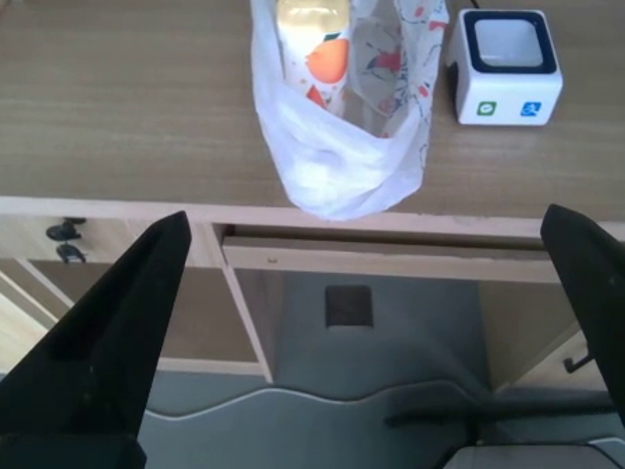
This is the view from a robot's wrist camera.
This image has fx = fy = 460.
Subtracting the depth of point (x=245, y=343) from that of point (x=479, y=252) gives -44.2 cm.
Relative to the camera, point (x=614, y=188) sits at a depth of 42.9 cm.
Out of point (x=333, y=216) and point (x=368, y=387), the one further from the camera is point (x=368, y=387).
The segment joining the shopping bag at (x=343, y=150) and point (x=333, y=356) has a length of 79.2 cm.
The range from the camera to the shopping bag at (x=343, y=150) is 33.1 cm.
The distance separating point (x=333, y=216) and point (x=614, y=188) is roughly 27.0 cm.
